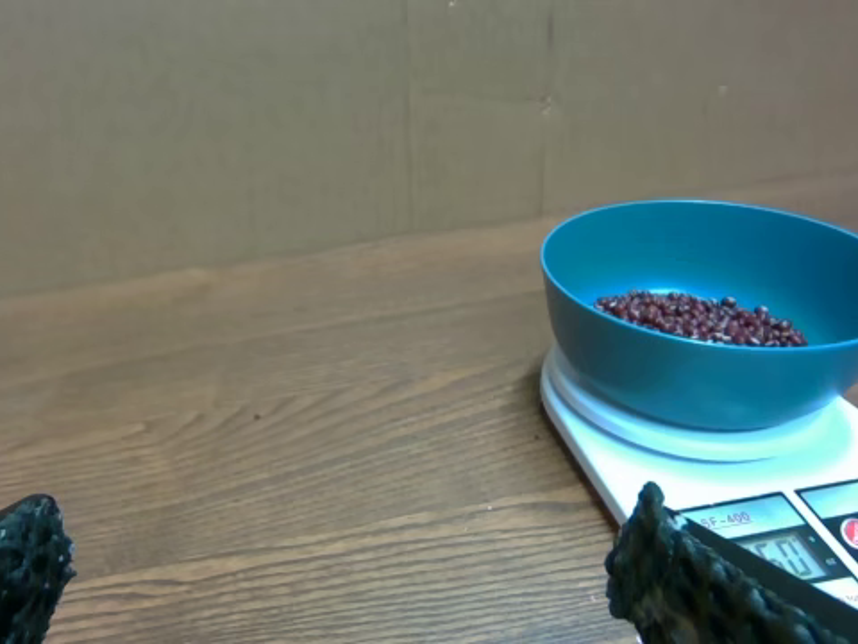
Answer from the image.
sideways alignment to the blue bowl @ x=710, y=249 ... 0.225 metres right
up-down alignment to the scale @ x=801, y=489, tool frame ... 0.115 metres down
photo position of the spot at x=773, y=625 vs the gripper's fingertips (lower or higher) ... lower
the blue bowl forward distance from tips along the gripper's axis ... 0.276 metres
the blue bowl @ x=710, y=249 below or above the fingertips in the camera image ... above
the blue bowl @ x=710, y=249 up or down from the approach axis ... down
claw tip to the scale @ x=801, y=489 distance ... 0.276 metres
